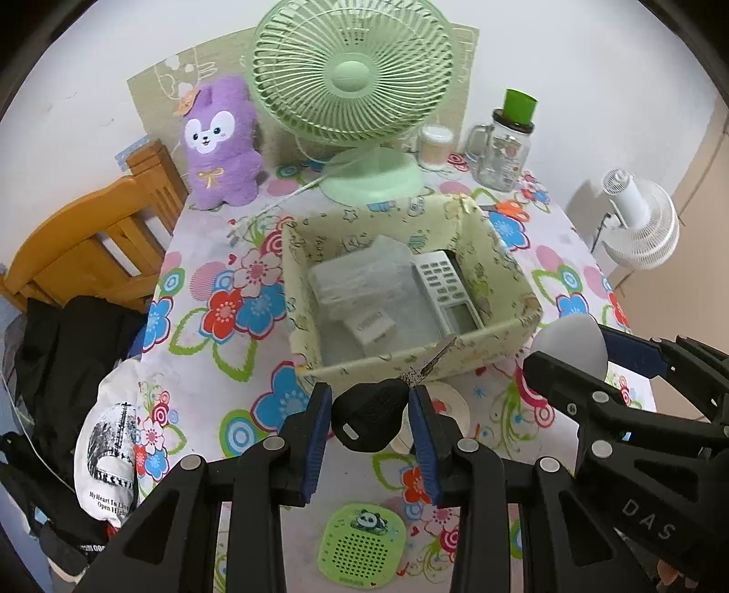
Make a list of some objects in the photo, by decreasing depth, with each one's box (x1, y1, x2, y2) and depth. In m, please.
1. glass jar: [418, 124, 454, 171]; 0.392 m
2. glass jar: [476, 109, 534, 192]; 0.368 m
3. purple plush toy: [183, 76, 262, 210]; 0.336 m
4. white remote control: [413, 250, 483, 335]; 0.275 m
5. small white box: [344, 309, 396, 356]; 0.260 m
6. clear plastic bag: [308, 235, 417, 321]; 0.244 m
7. floral storage box: [282, 194, 542, 396]; 0.233 m
8. green panda coaster: [318, 503, 406, 589]; 0.188 m

